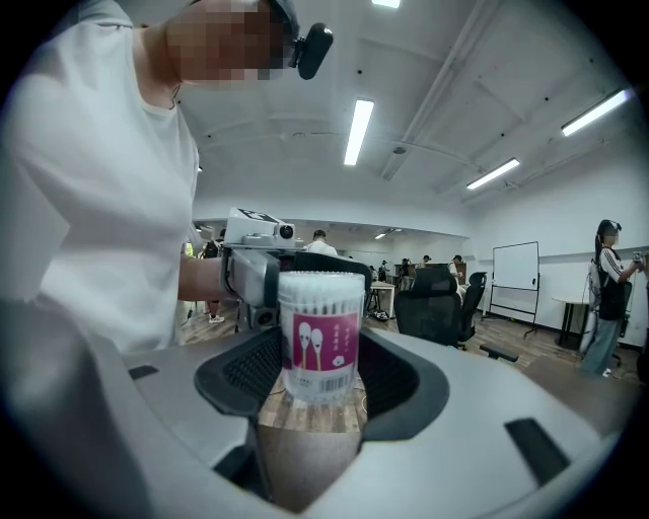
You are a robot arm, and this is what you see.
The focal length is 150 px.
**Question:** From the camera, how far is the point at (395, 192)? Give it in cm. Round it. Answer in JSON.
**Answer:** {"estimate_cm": 363}

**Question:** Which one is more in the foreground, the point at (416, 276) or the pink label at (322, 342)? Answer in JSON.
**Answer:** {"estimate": "pink label at (322, 342)"}

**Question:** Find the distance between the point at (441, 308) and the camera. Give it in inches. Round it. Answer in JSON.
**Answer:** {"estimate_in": 32}

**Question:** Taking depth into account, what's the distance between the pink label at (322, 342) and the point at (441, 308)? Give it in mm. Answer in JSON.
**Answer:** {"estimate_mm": 1110}

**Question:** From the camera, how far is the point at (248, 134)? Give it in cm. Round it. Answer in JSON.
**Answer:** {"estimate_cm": 257}

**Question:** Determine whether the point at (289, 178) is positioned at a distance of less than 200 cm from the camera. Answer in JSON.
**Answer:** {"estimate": false}

